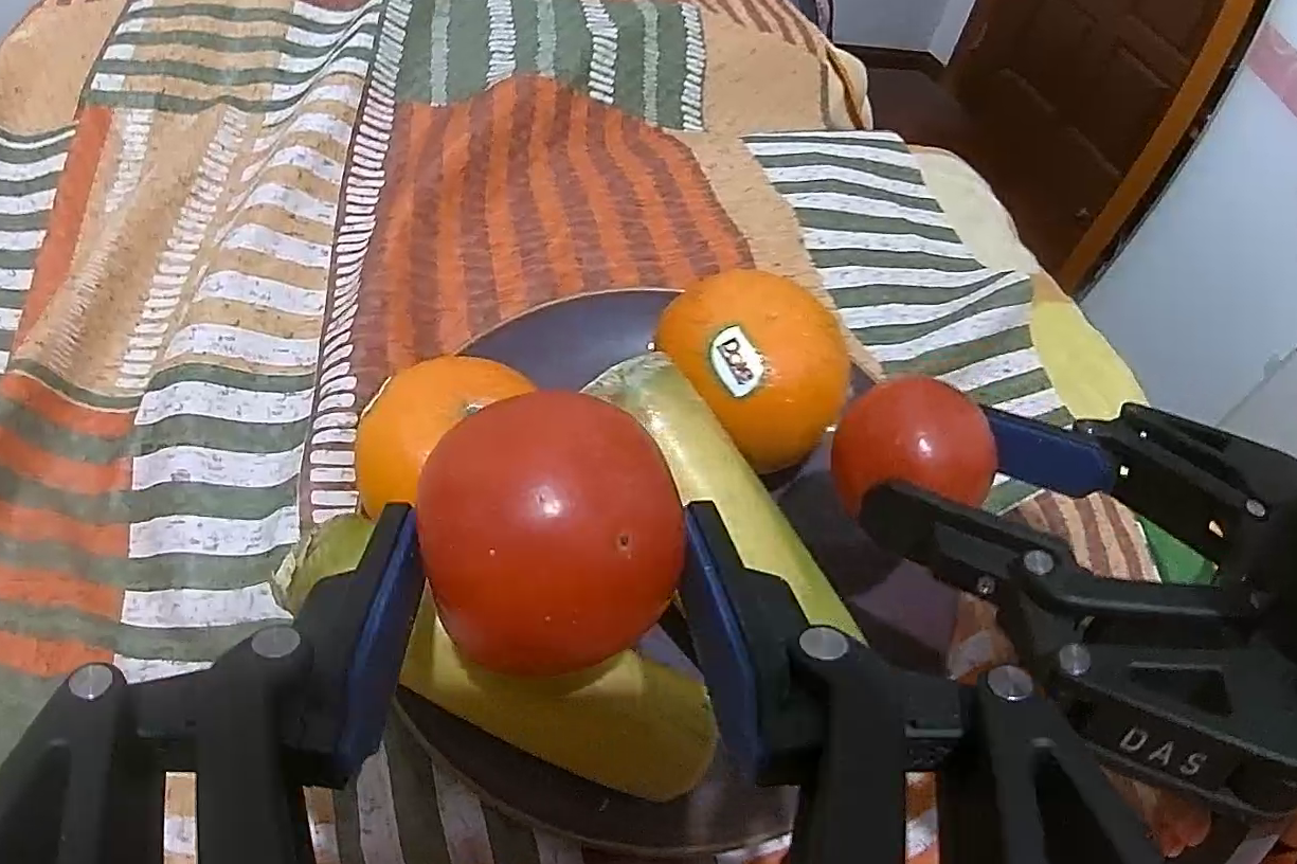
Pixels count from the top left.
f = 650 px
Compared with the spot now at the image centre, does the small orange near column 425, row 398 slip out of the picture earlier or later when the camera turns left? later
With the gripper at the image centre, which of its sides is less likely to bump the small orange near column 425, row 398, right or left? right
